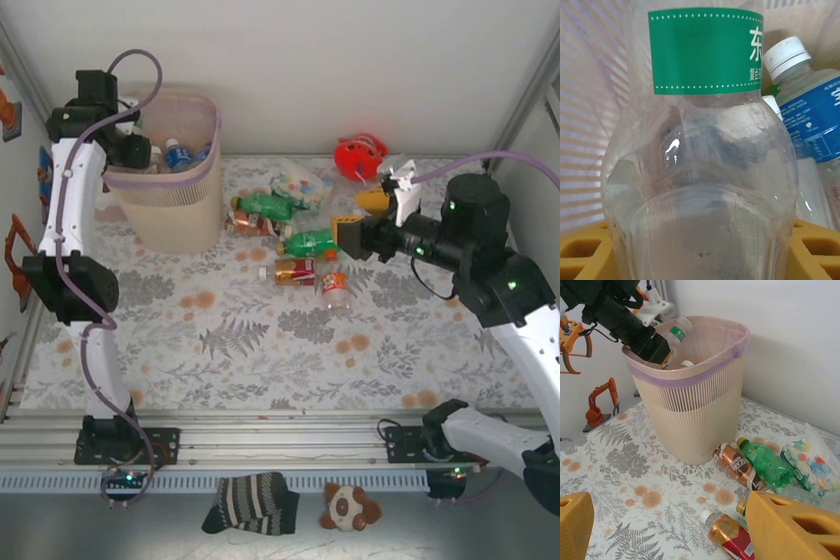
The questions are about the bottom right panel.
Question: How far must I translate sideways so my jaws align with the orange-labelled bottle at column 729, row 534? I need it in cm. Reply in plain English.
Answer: The left/right displacement of the orange-labelled bottle at column 729, row 534 relative to the tool tip is 11.0 cm right.

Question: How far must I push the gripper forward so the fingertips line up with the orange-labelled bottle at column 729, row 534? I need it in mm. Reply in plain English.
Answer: The along-axis distance from the fingertips to the orange-labelled bottle at column 729, row 534 works out to 210 mm.

